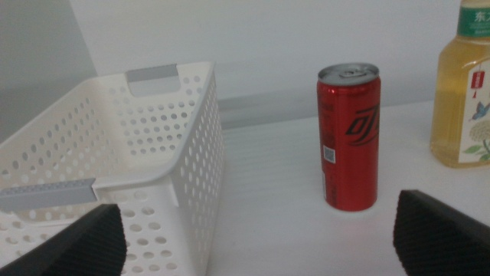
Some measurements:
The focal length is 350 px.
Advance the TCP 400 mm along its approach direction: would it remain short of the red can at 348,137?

nope

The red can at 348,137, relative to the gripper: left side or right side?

right

